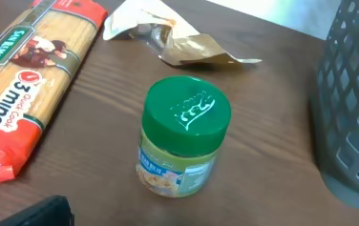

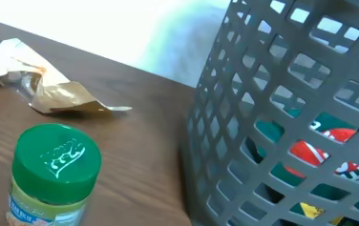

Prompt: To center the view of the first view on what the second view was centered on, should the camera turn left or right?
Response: Right

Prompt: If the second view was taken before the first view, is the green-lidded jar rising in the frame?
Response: Yes

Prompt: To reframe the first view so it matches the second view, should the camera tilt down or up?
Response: Up

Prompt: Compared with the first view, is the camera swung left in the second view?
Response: No

